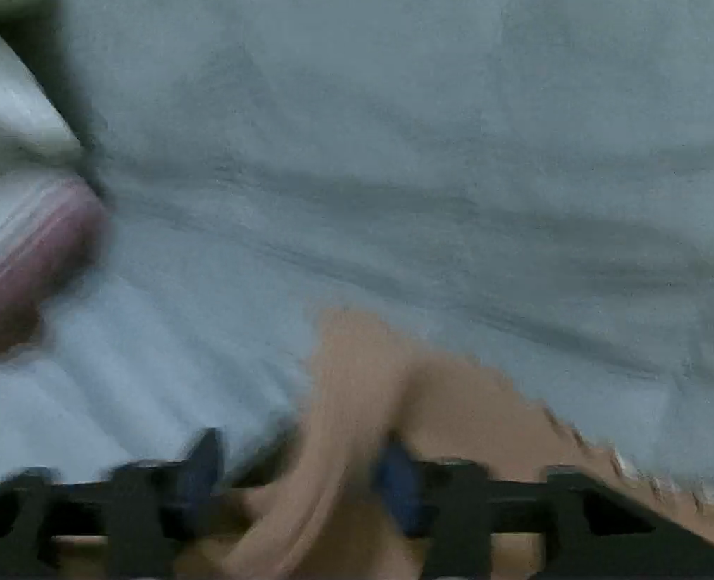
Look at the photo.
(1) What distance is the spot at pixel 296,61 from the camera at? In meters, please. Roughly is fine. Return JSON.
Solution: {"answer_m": 0.26}
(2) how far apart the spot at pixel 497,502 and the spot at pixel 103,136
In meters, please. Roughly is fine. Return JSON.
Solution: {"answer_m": 0.33}
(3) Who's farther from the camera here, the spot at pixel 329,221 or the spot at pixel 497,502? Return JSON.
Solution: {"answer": "spot at pixel 329,221"}
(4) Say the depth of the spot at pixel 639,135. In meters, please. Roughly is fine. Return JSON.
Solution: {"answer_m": 0.21}
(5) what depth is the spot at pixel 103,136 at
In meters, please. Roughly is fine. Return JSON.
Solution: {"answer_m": 0.31}
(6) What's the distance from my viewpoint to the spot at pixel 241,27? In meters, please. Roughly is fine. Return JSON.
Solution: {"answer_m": 0.26}
